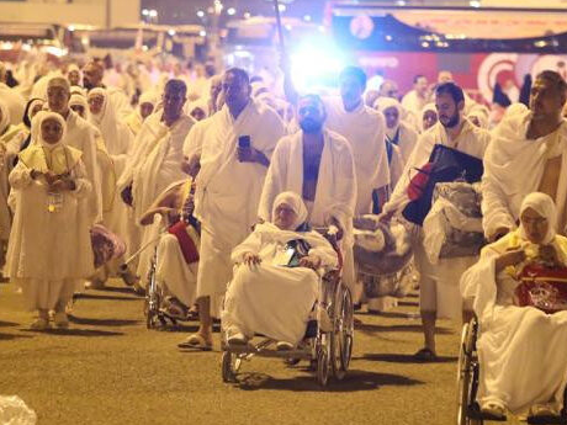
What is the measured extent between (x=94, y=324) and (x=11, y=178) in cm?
137

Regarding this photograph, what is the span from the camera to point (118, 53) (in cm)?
6534

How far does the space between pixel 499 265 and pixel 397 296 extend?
16.4 ft

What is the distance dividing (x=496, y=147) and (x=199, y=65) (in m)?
47.5

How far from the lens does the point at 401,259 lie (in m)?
13.7

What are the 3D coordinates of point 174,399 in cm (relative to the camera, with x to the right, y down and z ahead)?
(-62, 107, 1078)

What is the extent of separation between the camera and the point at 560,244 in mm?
9981

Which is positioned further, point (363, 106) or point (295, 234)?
point (363, 106)

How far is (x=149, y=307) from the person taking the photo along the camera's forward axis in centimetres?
1443

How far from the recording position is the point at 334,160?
1245cm

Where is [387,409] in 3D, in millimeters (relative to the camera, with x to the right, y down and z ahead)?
(589, 1115, 10713)

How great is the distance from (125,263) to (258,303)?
18.8 feet

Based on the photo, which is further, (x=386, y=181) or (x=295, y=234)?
(x=386, y=181)

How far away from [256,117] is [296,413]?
3.67 meters

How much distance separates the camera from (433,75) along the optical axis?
121ft

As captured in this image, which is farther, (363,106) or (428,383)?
(363,106)

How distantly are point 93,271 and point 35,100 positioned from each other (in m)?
2.65

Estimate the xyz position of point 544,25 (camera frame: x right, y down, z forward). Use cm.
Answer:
(498, -358, 3641)

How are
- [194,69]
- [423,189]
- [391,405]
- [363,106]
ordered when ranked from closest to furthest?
[391,405] < [423,189] < [363,106] < [194,69]

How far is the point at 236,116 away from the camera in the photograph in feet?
45.0

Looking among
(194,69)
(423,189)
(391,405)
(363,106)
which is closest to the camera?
(391,405)

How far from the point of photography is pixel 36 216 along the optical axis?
14.3 metres

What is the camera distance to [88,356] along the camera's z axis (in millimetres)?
12591
